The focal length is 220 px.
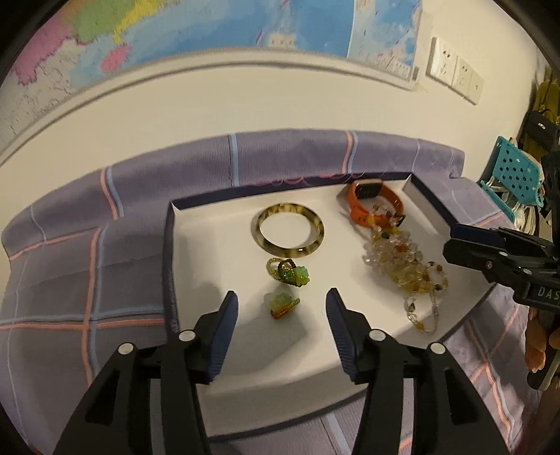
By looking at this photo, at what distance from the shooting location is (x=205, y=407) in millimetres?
102

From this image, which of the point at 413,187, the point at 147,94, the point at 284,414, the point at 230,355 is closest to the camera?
the point at 284,414

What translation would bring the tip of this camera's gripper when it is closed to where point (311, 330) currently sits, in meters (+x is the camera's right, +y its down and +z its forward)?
(0.022, 0.029, 0.012)

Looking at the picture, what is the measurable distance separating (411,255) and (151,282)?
229 mm

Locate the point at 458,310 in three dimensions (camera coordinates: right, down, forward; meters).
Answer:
(0.178, 0.069, 0.151)

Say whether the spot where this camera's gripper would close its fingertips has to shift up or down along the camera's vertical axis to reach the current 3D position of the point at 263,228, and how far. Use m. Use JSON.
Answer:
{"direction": "up", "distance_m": 0.048}

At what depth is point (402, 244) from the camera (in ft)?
0.57

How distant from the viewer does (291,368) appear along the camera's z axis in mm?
125

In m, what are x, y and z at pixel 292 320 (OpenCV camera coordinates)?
(0.009, 0.057, 0.147)

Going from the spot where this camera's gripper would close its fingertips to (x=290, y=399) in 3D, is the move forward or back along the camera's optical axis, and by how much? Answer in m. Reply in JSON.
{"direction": "back", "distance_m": 0.020}

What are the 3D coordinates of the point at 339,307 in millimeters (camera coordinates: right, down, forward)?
(29, 32, 98)

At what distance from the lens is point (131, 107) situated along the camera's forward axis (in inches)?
6.53

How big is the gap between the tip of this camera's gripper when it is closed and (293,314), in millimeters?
28

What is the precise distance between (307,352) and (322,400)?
37mm

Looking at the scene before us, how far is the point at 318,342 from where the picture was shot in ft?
0.45

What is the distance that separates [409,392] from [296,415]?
8.8cm

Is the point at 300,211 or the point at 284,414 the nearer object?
the point at 284,414

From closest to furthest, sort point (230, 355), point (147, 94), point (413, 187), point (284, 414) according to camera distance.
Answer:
point (284, 414)
point (230, 355)
point (147, 94)
point (413, 187)

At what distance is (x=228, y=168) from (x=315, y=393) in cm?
25.1

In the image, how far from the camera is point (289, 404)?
10.8 centimetres

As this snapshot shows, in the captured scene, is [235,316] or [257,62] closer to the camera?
[235,316]

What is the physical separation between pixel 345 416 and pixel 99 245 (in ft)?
0.87

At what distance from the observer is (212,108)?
0.687ft

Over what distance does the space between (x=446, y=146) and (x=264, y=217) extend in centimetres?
48.6

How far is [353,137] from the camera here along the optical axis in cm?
27.9

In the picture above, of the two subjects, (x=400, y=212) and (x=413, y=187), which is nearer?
(x=400, y=212)

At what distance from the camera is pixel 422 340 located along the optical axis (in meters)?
0.14
